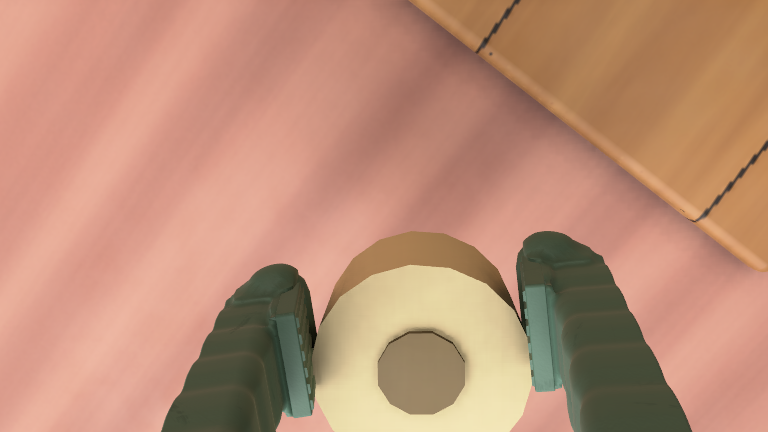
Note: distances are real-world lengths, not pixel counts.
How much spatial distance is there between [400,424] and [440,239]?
64 mm

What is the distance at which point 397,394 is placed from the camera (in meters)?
0.217

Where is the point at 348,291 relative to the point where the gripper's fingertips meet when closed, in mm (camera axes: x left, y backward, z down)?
(22, 18, -8)

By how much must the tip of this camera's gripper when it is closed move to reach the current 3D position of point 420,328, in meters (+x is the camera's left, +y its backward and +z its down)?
(-0.001, 0.017, 0.003)

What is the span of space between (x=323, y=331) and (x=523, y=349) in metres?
0.062

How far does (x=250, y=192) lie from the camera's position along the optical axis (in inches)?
13.73

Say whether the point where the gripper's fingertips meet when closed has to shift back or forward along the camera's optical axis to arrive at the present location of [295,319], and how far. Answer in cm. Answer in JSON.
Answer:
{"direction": "back", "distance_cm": 3.4}

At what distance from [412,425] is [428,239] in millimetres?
63

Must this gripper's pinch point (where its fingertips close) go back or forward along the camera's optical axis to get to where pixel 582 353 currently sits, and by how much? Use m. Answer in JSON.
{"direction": "back", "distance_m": 0.082}

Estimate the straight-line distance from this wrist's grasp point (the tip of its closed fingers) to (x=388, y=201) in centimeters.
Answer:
12.2

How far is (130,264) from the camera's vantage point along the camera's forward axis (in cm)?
36.0

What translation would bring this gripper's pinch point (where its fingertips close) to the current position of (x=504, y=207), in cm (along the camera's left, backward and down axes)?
(-4.9, -11.3, -3.6)

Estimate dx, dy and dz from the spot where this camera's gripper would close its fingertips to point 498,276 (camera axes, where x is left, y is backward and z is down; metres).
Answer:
(-0.029, -0.011, -0.011)

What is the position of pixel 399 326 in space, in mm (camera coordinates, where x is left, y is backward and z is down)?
(-5, -215, 34)

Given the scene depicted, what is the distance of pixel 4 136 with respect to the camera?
1.145ft

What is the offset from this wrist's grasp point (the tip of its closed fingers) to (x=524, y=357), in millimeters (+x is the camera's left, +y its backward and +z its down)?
(-33, 16, 12)

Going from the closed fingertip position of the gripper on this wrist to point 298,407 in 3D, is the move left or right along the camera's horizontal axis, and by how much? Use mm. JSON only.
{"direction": "left", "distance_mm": 36}

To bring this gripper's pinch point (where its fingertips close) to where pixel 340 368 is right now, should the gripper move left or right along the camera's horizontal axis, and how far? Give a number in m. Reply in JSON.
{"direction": "left", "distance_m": 0.024}

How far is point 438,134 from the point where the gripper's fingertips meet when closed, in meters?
0.130

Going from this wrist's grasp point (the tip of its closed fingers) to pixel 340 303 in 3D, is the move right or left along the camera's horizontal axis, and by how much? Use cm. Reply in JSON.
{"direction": "left", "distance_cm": 2.4}
